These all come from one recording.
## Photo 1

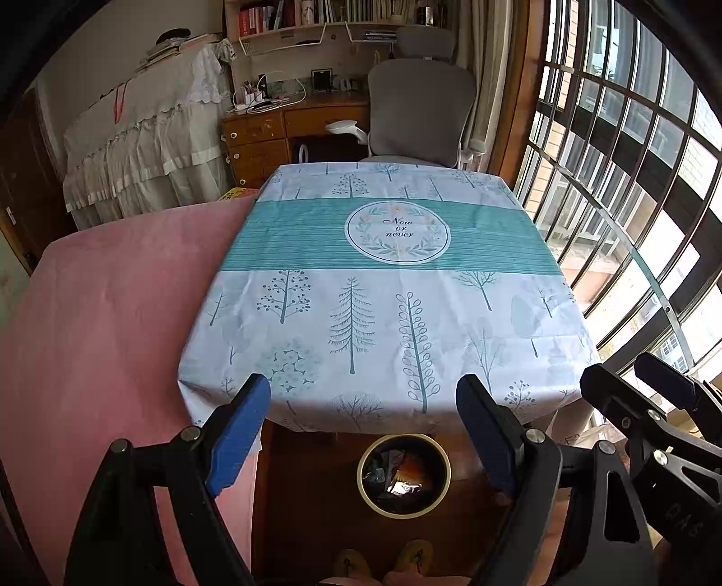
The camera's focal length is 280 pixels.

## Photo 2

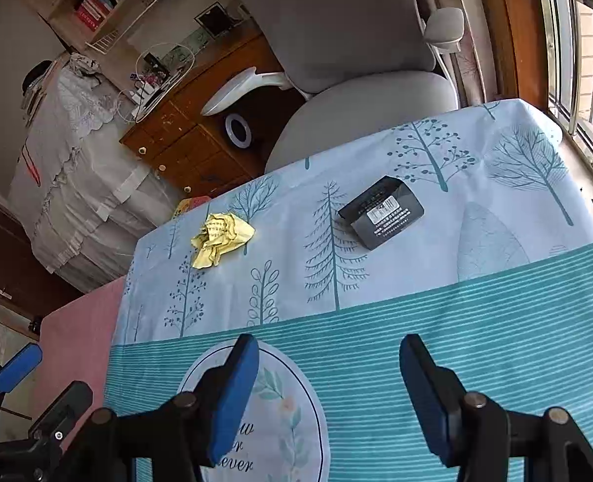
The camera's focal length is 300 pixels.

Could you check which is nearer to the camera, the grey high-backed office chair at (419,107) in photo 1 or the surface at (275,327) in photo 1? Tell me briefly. Should be the surface at (275,327) in photo 1.
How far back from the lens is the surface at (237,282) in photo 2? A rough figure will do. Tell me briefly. Looks like 0.32 m.
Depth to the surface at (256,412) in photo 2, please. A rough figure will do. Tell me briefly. Estimated at 0.23 m.
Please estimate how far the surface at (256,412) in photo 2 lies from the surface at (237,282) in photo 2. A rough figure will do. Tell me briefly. About 0.14 m apart.
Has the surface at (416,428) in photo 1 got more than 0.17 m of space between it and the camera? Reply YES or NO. YES.
